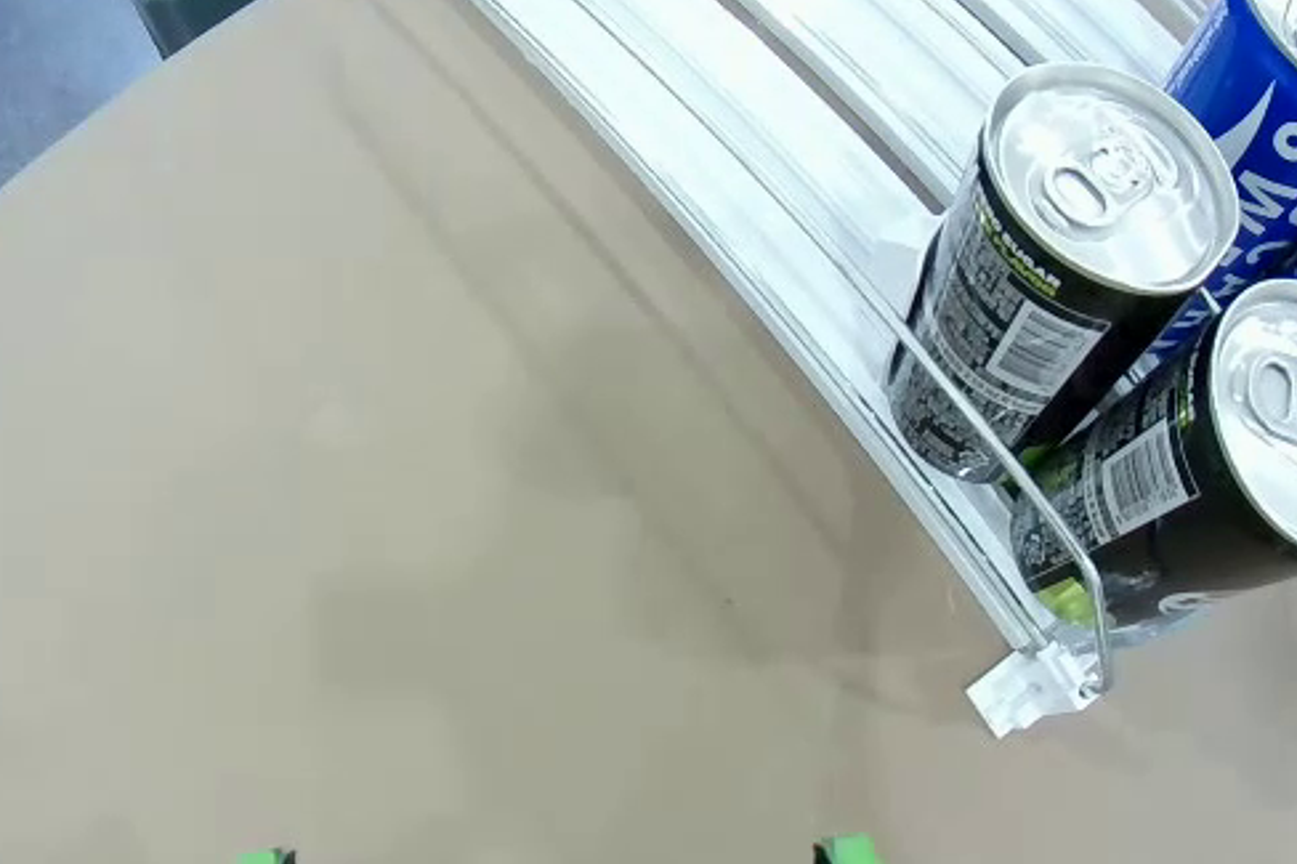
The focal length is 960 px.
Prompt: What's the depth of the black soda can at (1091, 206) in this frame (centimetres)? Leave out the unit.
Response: 14.2

